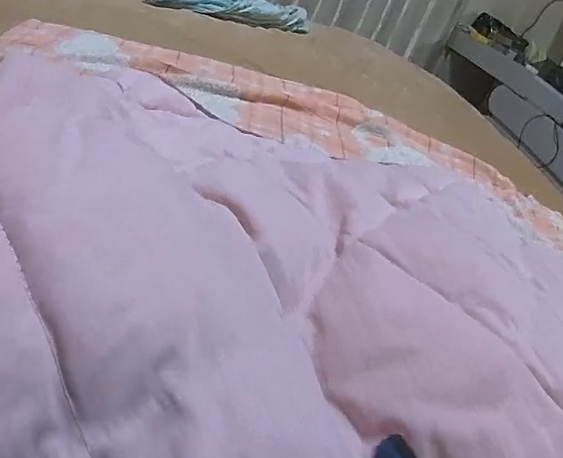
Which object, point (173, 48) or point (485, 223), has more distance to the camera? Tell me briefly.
Of point (173, 48) and point (485, 223), the more remote from the camera is point (173, 48).
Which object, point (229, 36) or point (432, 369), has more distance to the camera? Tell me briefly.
Of point (229, 36) and point (432, 369), the more remote from the camera is point (229, 36).
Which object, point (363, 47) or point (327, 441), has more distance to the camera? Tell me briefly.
Of point (363, 47) and point (327, 441), the more remote from the camera is point (363, 47).
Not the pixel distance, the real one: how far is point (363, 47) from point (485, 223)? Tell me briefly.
Straight-line distance, point (363, 47) to point (485, 223): 1.393 m.
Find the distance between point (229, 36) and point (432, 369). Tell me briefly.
The estimated distance from point (432, 369) to point (229, 36) is 0.862 m.
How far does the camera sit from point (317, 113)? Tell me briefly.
In camera coordinates, point (317, 113) has a depth of 0.650 m.
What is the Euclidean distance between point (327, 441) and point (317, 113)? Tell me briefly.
The real-world distance between point (327, 441) and point (317, 113) is approximately 0.591 m.
